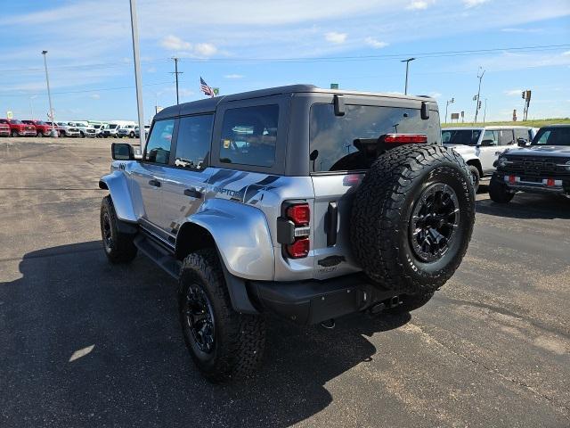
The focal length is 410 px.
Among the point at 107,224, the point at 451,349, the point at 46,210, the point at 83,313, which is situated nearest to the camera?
the point at 451,349

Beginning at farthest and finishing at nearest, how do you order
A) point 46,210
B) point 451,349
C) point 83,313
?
point 46,210
point 83,313
point 451,349

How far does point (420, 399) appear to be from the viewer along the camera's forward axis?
266cm

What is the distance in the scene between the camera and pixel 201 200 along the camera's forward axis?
312 cm

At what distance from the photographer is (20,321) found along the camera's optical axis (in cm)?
371

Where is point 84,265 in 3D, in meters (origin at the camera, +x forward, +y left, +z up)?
(5.28, 2.59, -0.66)

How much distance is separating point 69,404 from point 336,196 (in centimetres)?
214

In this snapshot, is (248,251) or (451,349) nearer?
(248,251)

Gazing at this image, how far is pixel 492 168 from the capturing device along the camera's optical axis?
461 inches

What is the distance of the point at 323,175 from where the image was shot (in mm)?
2541

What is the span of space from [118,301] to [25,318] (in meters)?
0.80

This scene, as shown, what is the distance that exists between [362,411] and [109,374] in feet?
5.83

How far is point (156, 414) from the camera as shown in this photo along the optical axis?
98.9 inches

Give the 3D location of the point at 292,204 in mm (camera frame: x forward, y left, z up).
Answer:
(2381, -44, 54)

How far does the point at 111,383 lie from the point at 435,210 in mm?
2464

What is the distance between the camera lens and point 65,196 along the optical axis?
10.5 metres

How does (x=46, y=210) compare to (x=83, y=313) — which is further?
(x=46, y=210)

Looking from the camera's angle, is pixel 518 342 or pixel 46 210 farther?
pixel 46 210

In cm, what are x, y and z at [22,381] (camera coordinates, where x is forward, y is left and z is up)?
(283, 182, -116)

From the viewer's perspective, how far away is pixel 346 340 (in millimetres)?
3418

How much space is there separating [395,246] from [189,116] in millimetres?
2301

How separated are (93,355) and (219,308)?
128 centimetres

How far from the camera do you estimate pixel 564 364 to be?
306 centimetres
